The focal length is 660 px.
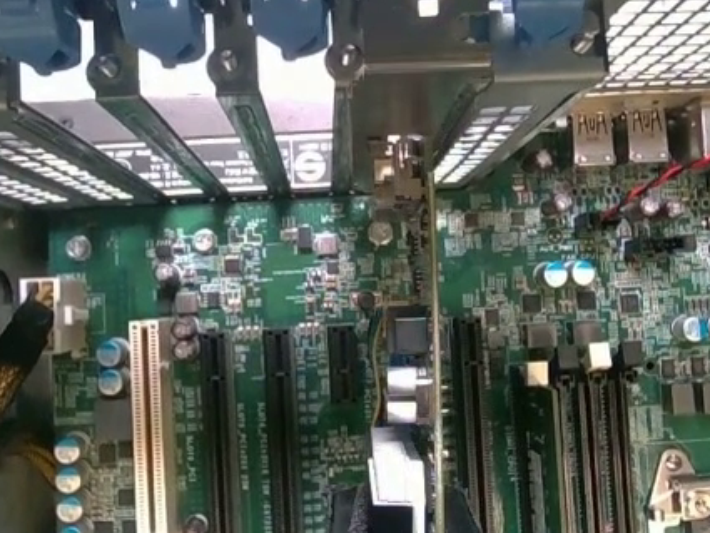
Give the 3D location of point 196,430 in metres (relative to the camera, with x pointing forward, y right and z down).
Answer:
(0.215, -0.052, 0.054)

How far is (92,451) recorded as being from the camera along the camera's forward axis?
8.36 inches

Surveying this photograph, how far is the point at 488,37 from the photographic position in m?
0.11

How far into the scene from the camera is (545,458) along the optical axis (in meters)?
0.21

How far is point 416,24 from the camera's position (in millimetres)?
110

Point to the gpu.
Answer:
(413,338)

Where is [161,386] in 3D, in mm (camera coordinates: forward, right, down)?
(204, -60, 38)

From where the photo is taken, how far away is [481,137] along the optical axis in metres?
0.15

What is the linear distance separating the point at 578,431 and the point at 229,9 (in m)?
0.17

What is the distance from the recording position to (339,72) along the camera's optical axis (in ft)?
0.37

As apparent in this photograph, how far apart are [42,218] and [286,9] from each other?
0.15 m

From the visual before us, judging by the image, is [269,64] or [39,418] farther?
[39,418]

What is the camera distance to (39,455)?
0.21m

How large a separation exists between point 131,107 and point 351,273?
0.374 feet

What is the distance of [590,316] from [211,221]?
132mm

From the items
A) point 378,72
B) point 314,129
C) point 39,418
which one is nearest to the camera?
point 378,72

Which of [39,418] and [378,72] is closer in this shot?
[378,72]

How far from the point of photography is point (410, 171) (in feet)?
0.57
